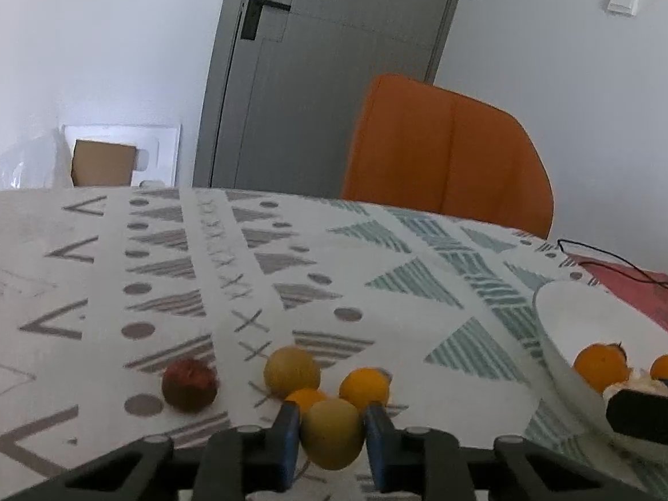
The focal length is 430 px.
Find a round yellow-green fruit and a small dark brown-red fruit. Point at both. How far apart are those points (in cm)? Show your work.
Round yellow-green fruit: at (331, 425), depth: about 12.8 cm
Small dark brown-red fruit: at (188, 384), depth: about 18.0 cm
Difference across the image: about 6.4 cm
Depth difference = 18.0 - 12.8 = 5.2 cm
Total distance = sqrt(difference across the image^2 + depth difference^2) = sqrt(6.4^2 + 5.2^2) = 8.2 cm
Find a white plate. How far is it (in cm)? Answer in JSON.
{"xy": [575, 314], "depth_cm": 32.3}
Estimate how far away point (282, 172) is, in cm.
162.0
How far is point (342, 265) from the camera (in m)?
0.330
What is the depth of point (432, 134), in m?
0.722
